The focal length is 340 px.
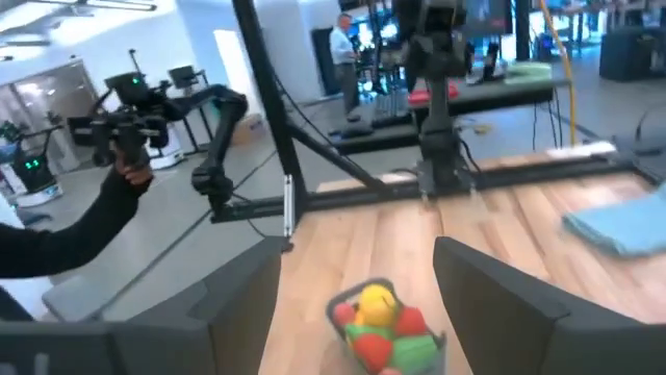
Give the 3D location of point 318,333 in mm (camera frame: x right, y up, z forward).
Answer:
(-16, -212, 497)

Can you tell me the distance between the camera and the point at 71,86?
169.27 inches

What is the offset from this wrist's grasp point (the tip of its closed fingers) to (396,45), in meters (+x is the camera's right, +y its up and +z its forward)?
(0.091, 0.237, 0.398)

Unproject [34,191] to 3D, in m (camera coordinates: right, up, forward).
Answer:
(-3.600, -0.012, 4.074)

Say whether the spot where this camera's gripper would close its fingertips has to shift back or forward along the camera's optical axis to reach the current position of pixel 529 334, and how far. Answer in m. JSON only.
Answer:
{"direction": "back", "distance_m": 0.045}

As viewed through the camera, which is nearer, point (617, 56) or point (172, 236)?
point (172, 236)

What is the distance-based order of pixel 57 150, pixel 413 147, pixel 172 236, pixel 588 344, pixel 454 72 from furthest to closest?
pixel 57 150 > pixel 172 236 > pixel 413 147 > pixel 454 72 > pixel 588 344

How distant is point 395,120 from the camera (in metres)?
1.203

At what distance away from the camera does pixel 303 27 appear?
5342mm

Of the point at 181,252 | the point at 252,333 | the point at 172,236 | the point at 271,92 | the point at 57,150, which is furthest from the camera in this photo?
the point at 57,150

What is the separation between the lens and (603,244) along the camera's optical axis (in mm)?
505

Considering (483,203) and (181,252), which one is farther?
(181,252)

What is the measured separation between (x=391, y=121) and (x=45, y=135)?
486.5cm

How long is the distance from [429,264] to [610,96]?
4392mm

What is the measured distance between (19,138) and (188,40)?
2495 millimetres

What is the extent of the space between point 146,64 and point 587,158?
5.406 meters

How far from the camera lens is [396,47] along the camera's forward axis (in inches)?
19.99

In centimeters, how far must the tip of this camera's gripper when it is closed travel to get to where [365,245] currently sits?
58.4

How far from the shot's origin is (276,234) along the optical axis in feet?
2.695

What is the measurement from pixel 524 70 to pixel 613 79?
444.7 centimetres

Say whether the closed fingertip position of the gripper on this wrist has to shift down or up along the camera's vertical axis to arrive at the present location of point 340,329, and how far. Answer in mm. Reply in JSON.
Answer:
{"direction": "down", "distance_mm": 155}

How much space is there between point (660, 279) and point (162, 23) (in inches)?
226.74

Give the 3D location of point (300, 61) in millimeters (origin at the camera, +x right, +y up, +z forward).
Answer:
(-489, 2109, 5547)

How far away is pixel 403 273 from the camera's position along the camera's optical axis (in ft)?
1.884

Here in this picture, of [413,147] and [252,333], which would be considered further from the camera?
[413,147]

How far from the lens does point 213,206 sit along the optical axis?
3.063 ft

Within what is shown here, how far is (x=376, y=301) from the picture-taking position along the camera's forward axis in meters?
0.422
